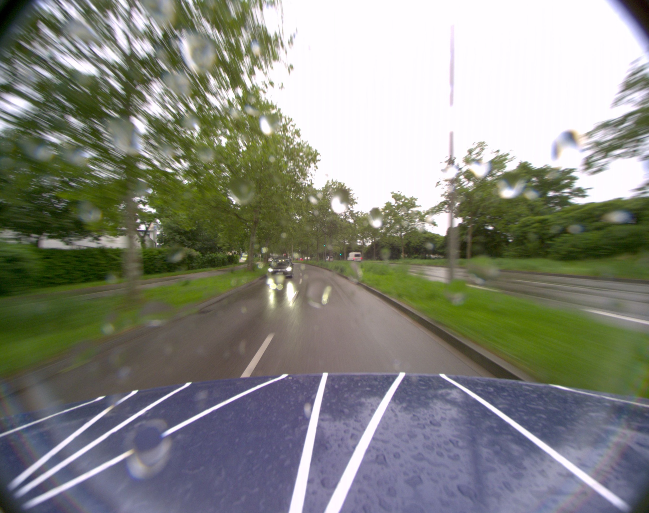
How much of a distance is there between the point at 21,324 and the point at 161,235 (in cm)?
3519

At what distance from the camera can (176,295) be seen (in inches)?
374

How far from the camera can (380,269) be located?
13.8 metres

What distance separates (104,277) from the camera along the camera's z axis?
16446mm

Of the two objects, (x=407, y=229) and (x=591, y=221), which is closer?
(x=591, y=221)

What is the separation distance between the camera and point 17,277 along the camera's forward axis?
9418 mm

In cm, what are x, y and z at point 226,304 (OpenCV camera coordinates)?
(-387, 176, 888)

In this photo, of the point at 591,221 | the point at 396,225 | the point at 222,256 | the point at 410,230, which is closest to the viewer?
the point at 591,221

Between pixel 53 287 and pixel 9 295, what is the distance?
17.5 ft

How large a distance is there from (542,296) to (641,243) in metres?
17.9

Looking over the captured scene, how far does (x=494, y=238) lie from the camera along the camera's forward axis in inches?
1224

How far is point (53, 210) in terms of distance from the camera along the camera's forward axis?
603 inches

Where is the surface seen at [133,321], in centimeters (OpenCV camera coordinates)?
(-488, 157, 578)

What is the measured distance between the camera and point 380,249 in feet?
197

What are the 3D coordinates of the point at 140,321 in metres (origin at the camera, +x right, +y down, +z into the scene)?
(-4.76, 1.59, 5.87)

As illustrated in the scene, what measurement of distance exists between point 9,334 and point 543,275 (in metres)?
21.0

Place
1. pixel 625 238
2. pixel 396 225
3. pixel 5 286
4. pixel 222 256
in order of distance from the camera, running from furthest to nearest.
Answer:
pixel 222 256
pixel 396 225
pixel 625 238
pixel 5 286

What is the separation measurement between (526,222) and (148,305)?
34196 mm

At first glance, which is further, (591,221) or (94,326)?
(591,221)

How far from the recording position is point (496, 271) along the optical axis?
17063mm

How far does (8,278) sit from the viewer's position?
8921 mm

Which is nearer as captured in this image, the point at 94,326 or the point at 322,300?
the point at 94,326

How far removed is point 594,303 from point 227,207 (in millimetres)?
18896
